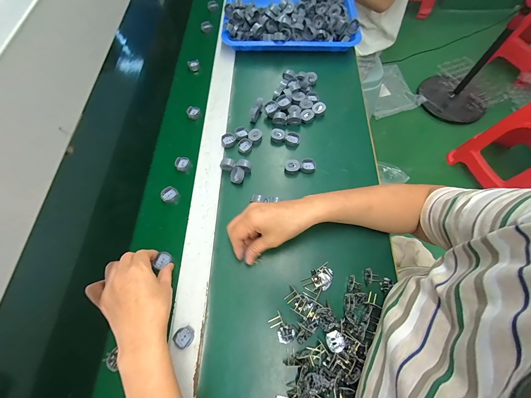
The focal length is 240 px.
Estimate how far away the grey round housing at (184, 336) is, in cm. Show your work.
Endpoints: (175, 345), (193, 328)
Physical span ≈ 3.5 cm
Apparent span = sqrt((193 - 175)^2 + (345 - 328)^2) = 25 px
Depth = focal length * physical span / apparent span = 240 * 3.5 / 25 = 33.6 cm
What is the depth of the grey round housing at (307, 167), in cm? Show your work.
Endpoints: (300, 166), (315, 166)
Physical span ≈ 2.9 cm
Apparent span = 315 - 300 = 15 px
Depth = focal length * physical span / apparent span = 240 * 2.9 / 15 = 46.4 cm
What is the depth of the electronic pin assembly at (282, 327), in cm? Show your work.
Endpoints: (272, 318), (292, 341)
Physical span ≈ 4.5 cm
Apparent span = sqrt((292 - 272)^2 + (341 - 318)^2) = 30 px
Depth = focal length * physical span / apparent span = 240 * 4.5 / 30 = 36.0 cm
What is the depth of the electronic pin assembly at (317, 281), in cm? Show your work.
Endpoints: (305, 294), (330, 268)
Physical span ≈ 5.6 cm
Apparent span = sqrt((330 - 305)^2 + (294 - 268)^2) = 36 px
Depth = focal length * physical span / apparent span = 240 * 5.6 / 36 = 37.3 cm
